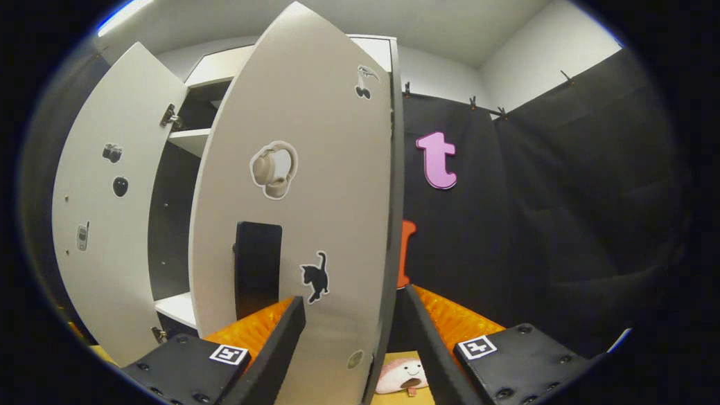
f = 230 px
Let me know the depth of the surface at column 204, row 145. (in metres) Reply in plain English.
Measured from the camera, the surface at column 204, row 145 is 0.420 m away.
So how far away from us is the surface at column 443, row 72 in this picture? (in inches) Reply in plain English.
From the viewpoint of this photo, the surface at column 443, row 72 is 62.1 in away.
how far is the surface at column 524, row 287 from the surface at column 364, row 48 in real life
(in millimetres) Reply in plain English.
Measured point to point, the surface at column 364, row 48 and the surface at column 524, row 287 are 1181 mm apart.
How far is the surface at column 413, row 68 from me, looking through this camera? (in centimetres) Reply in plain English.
The range from the camera to the surface at column 413, row 68 is 153.6 cm.
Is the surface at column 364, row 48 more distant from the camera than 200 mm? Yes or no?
Yes
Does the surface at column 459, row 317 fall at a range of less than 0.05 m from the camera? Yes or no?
No
